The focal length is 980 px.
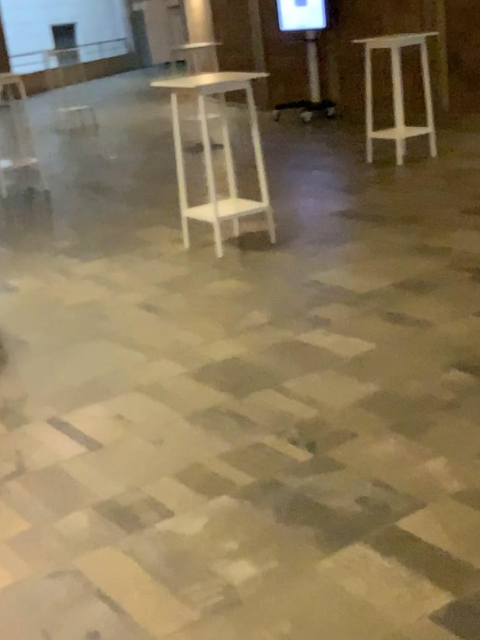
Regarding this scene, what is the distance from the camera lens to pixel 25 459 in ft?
13.2

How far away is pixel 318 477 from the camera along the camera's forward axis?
3552 mm

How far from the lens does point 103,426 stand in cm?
422

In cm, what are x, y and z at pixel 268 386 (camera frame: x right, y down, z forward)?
(13, 30, 445)

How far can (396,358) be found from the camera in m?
4.60

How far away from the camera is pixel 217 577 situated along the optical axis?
3.01 meters

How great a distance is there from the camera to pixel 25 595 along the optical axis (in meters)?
3.04

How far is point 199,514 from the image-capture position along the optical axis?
3.40 m

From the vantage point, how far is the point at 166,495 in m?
3.56

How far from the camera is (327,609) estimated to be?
109 inches
